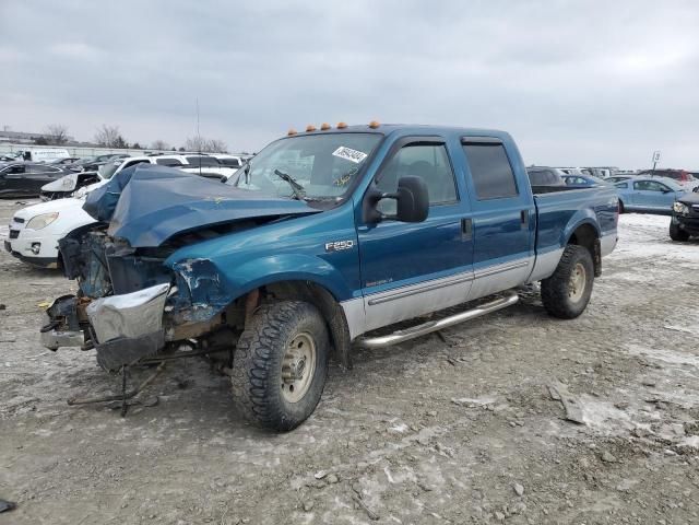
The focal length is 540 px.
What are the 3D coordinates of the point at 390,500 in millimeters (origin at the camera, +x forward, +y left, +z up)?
(2730, -207, -1200)

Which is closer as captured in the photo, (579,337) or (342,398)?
(342,398)

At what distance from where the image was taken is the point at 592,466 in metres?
3.08

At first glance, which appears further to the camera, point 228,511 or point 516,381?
point 516,381

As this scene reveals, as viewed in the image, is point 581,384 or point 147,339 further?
point 581,384

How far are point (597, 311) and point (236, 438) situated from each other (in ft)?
15.8

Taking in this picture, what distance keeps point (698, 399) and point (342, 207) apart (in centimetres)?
295

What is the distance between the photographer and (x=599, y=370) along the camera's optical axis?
4.50m

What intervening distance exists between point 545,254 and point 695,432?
2250 millimetres

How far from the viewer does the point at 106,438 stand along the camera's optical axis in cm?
329

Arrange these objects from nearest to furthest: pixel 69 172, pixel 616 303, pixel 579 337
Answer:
pixel 579 337
pixel 616 303
pixel 69 172

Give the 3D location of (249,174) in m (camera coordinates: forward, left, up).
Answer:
(4.57, 0.84, 0.74)

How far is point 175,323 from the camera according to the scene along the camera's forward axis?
304 centimetres

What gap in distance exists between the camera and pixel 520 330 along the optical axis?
18.2 feet

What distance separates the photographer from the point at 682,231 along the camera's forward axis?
13156mm

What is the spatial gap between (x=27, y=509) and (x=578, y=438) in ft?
10.1

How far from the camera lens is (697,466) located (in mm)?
3080

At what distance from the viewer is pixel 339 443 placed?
328cm

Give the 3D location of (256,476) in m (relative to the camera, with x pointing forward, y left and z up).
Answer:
(2.92, 0.50, -1.15)

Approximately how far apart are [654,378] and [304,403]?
2867mm

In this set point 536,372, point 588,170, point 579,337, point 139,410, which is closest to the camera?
point 139,410

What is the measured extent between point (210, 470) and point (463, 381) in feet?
6.92

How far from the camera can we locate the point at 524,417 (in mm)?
3656
